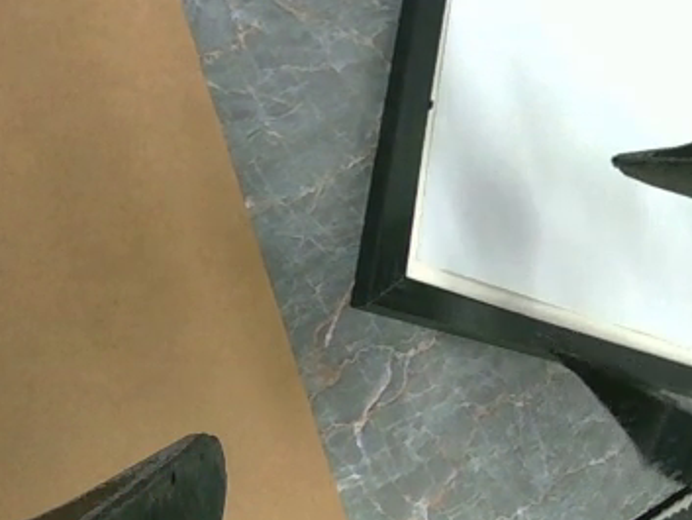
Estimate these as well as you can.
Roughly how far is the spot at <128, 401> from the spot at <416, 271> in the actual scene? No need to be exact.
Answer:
13 centimeters
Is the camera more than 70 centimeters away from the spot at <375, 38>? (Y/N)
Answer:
N
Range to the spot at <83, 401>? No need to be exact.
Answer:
32 centimeters
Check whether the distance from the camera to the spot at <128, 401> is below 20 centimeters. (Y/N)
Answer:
N
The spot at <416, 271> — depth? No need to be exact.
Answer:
38 centimeters
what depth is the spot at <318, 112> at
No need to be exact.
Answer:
38 centimeters
